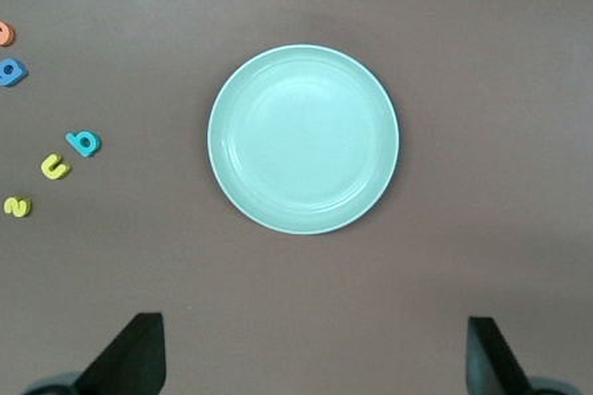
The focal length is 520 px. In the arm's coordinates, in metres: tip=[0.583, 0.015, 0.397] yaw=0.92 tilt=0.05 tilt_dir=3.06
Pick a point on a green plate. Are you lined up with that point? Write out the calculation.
Green plate: pixel (302, 137)
Going straight down, the gripper lands at: (351, 170)
Gap right in the image ≈ -0.052 m
Gap up in the image ≈ 0.036 m
Image right, in the arm's axes = (cos(yaw), sin(yaw)) = (cos(0.92), sin(0.92)) = (0.606, 0.796)
Image up, in the arm's axes = (-sin(yaw), cos(yaw)) = (-0.796, 0.606)
Move = gap right × image right + gap up × image up = -0.052 × (0.606, 0.796) + 0.036 × (-0.796, 0.606) = (-0.060, -0.020) m
Goal = tip + move = (0.583, 0.015) + (-0.060, -0.020) = (0.523, -0.005) m
Distance to move = √((-0.060)² + (-0.020)²) = 0.063 m
Lined up (within 0.02 m)? 0.063 ≥ 0.02, so no
